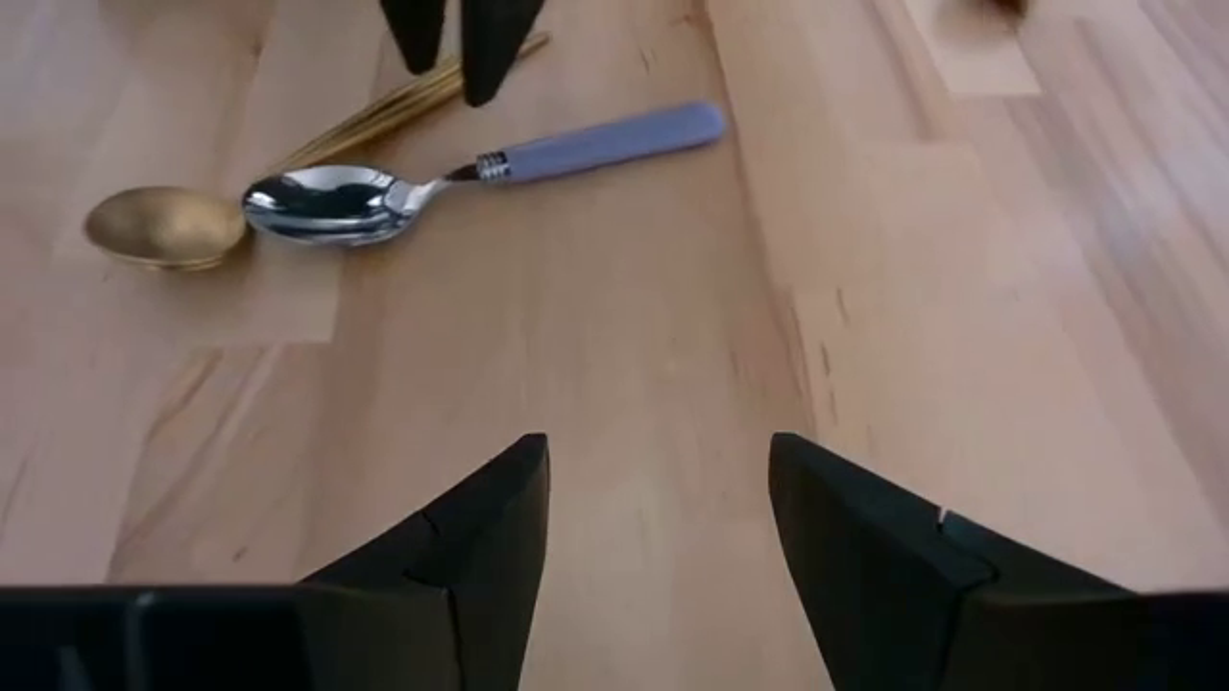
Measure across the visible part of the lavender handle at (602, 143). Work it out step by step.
Real size ≈ 8.2 cm
Endpoints: (508, 164), (722, 118)
Size in the image = sqrt((722 - 508)^2 + (164 - 118)^2) = 219 px
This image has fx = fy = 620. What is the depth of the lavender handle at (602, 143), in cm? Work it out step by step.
Distance = focal length * real size / size in the image = 620 * 8.2 / 219 = 23.2 cm
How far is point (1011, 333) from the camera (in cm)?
19.8
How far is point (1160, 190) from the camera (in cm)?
23.0
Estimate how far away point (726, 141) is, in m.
0.233
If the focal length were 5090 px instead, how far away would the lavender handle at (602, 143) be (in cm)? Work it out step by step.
Distance = focal length * real size / size in the image = 5090 * 8.2 / 219 = 190.6 cm
